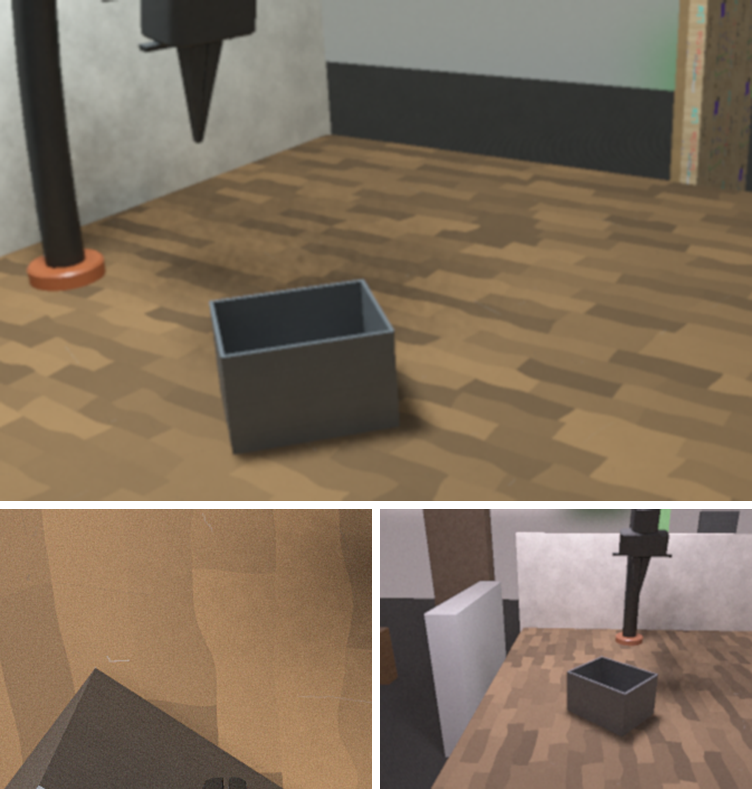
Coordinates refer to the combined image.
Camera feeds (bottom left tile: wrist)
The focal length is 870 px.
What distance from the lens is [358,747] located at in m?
0.392

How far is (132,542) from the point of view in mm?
362

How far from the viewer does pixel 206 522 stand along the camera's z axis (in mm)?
354

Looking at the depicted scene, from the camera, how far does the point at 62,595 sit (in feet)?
1.235

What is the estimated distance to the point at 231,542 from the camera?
1.170 ft

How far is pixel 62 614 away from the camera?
0.380 m

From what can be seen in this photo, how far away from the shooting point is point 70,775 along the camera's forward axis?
1.059 ft

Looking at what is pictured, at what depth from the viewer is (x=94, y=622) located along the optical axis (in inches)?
14.96

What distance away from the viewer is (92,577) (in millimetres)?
371
